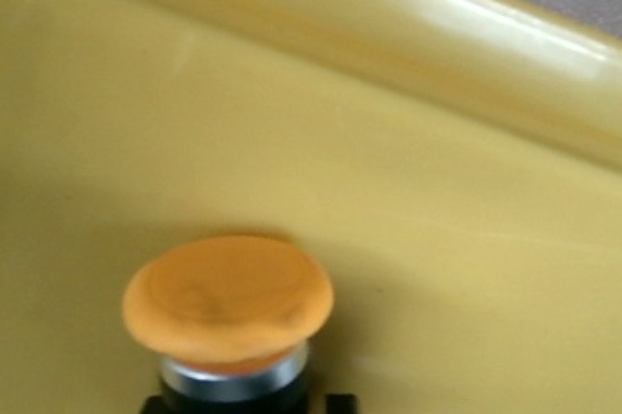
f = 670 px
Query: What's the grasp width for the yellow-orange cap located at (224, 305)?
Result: approx. 37 millimetres
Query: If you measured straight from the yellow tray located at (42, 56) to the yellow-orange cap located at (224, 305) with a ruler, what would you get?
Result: approx. 59 millimetres
